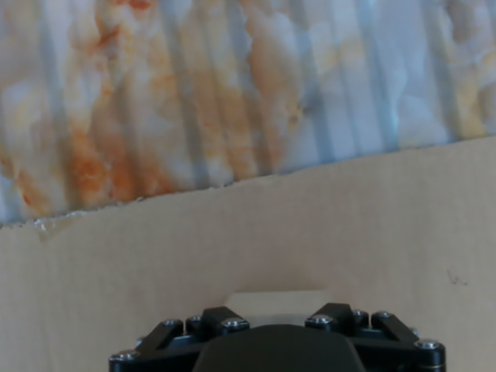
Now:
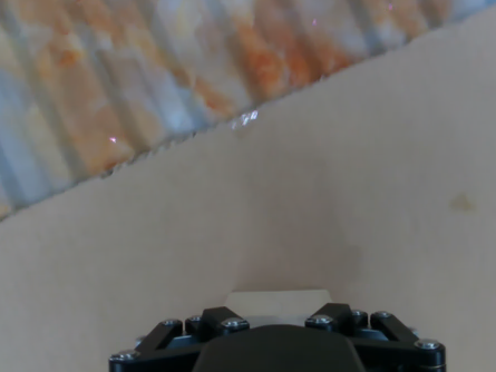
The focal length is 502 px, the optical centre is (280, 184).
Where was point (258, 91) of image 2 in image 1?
[76, 197]
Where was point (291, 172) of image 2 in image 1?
[85, 284]
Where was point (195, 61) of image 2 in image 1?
[24, 155]
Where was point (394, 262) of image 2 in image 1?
out of view
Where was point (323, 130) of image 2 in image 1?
[127, 251]
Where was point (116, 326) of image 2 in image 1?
out of view
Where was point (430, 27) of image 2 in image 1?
[259, 172]
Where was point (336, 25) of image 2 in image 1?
[167, 149]
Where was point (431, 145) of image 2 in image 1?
[230, 291]
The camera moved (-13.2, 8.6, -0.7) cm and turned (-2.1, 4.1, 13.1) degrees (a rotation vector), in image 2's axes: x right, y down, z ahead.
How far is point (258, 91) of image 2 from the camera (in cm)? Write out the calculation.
Same point in image 1: (76, 197)
Lens distortion: small
Corrected for the turn = (76, 197) rotated by (2.1, -4.1, -13.1) degrees = (40, 230)
Shift in x = 40 - 258 = -218 px
Pixels from centre = 40 - 280 = -240 px
Depth = (focal length × move right - pixels from centre × move ahead) / shift = (502 × (-13.2) - (-240) × (-0.7)) / (-218) = (-6626.4 - 168) / (-218) = -6794.4 / (-218) = 31.2 cm
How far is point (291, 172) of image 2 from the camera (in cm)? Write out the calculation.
Same point in image 1: (85, 284)
Lens distortion: small
Corrected for the turn = (85, 284) rotated by (2.1, -4.1, -13.1) degrees = (71, 314)
Shift in x = 71 - 291 = -220 px
Pixels from centre = 71 - 280 = -209 px
Depth = (focal length × move right - pixels from centre × move ahead) / shift = (502 × (-13.2) - (-209) × (-0.7)) / (-220) = (-6626.4 - 146.3) / (-220) = -6772.7 / (-220) = 30.8 cm
